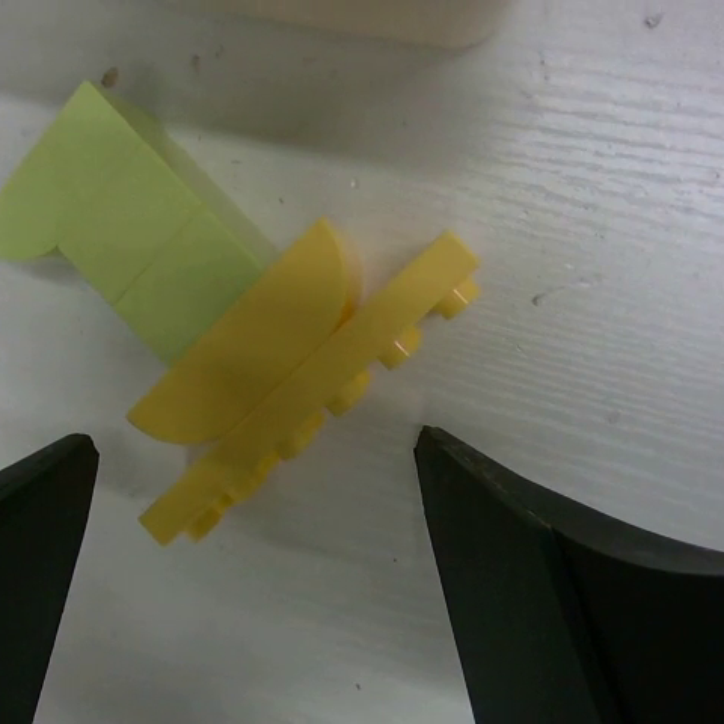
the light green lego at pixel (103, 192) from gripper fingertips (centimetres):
7
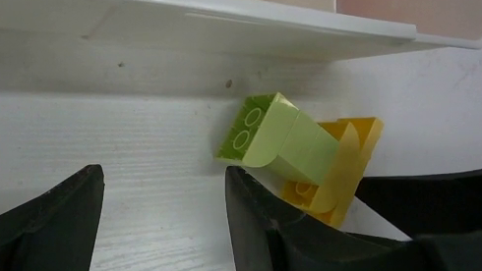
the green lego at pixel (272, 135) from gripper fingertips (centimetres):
9
